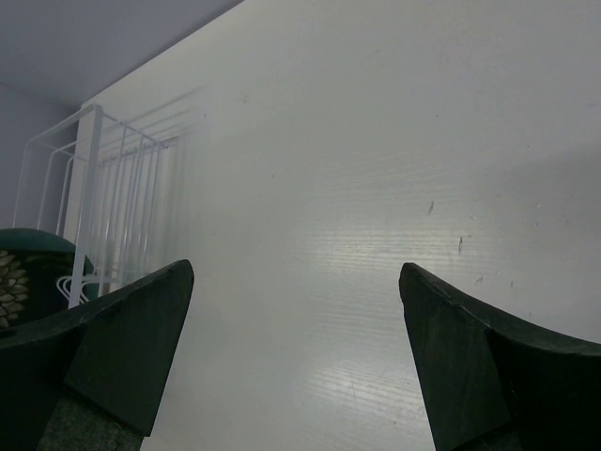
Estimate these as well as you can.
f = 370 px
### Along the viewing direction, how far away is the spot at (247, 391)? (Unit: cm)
Roughly 38.5 centimetres from the viewpoint.

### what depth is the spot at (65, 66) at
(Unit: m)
Estimated at 0.682 metres.

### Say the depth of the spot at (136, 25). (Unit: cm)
Roughly 55.6 centimetres.

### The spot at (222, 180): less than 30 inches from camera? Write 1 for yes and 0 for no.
1

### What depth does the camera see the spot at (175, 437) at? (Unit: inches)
It's 17.8 inches away.

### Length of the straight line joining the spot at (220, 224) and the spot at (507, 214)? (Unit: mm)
Just about 315 millimetres.

